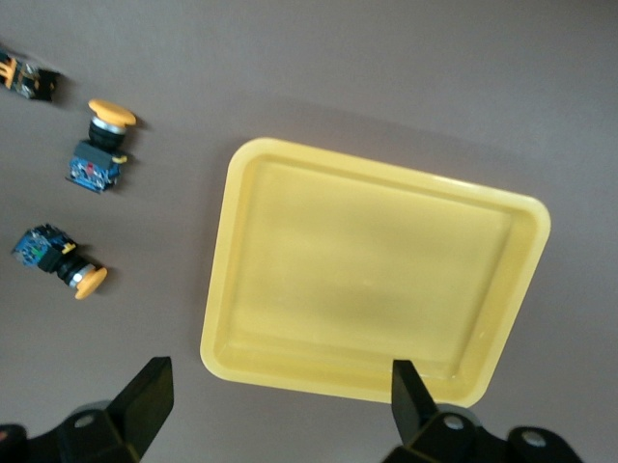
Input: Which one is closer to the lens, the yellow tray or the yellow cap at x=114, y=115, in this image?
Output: the yellow cap
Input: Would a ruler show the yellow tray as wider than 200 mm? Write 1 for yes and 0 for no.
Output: 1
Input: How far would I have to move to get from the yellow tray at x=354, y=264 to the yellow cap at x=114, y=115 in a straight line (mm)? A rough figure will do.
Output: 275 mm
